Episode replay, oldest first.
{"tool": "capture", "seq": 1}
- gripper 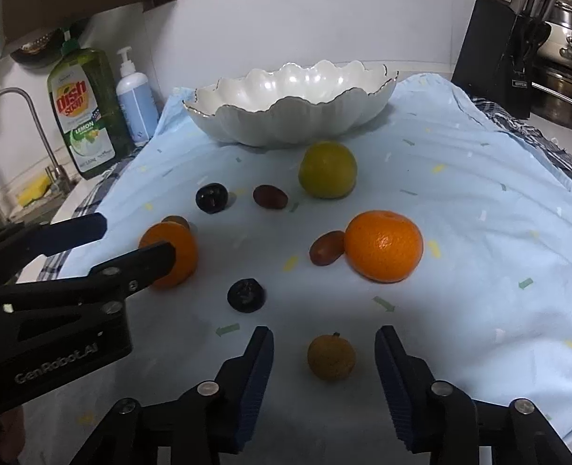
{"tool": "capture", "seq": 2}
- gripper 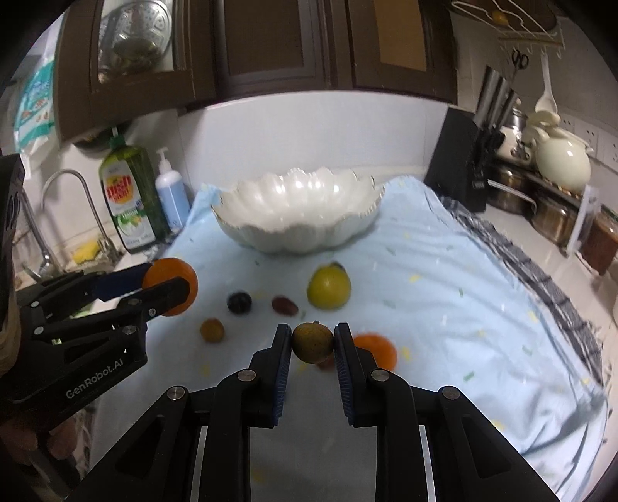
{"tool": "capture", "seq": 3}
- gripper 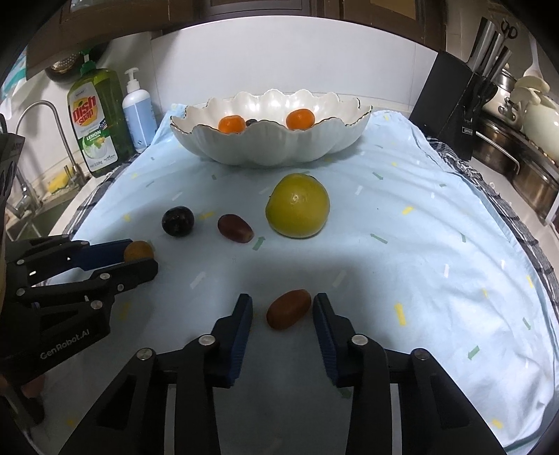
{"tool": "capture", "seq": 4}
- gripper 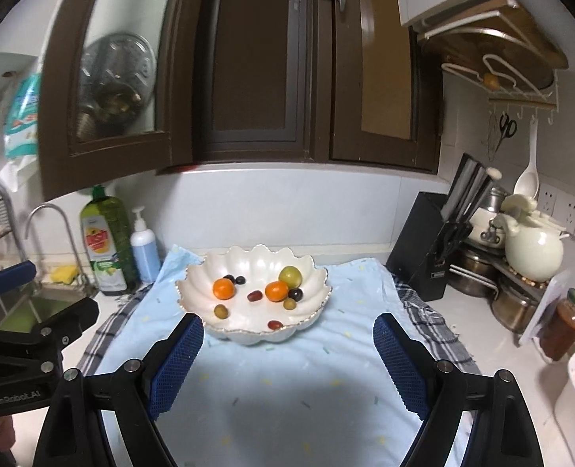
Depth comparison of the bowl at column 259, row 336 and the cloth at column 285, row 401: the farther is the bowl.
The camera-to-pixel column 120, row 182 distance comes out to 46.8 cm.
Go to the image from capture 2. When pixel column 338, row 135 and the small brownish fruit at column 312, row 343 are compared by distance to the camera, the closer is the small brownish fruit at column 312, row 343.
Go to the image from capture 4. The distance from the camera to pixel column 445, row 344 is 34.9 cm.
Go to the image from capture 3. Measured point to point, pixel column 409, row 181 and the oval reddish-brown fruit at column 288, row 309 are 21.9 cm apart.
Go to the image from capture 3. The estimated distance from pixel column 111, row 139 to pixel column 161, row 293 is 35.3 cm.
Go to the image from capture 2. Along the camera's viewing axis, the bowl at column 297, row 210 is 46.1 cm out.
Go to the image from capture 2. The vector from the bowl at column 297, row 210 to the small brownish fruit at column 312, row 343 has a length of 38.0 cm.
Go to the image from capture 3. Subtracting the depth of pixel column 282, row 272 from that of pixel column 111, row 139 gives 12.9 cm.
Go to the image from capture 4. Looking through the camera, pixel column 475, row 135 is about 50.8 cm away.
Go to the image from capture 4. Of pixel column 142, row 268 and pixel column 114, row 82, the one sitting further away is pixel column 142, row 268.
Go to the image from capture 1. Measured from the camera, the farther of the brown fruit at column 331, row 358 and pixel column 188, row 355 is pixel column 188, row 355.
